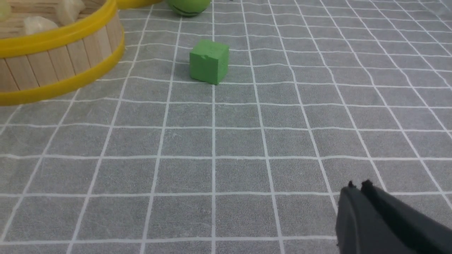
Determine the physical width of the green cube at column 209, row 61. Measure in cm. About 4.7 centimetres.
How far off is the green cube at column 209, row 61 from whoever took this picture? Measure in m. About 0.349 metres.
